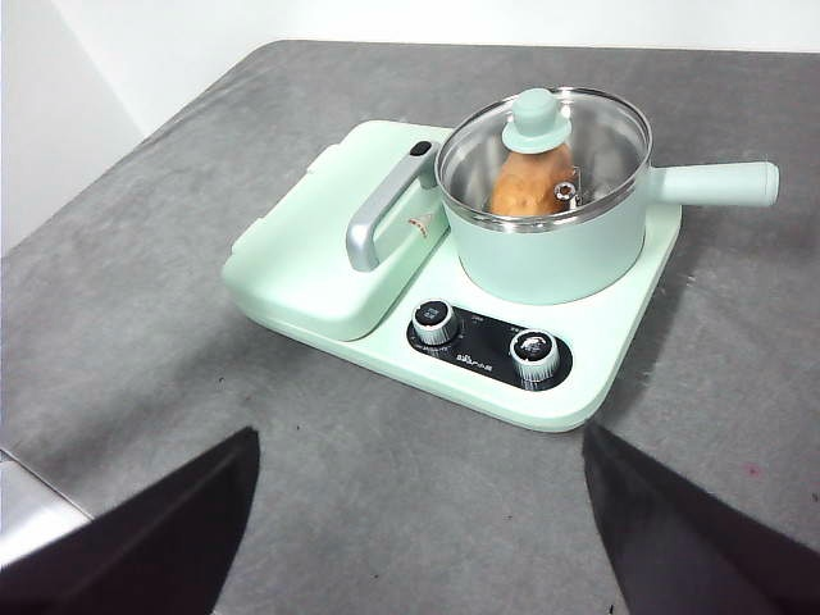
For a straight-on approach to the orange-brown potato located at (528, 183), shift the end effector 3.1 inches to the right and 0.1 inches up.
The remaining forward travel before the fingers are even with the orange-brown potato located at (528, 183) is 12.7 inches.
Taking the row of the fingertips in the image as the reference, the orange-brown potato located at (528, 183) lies above it.
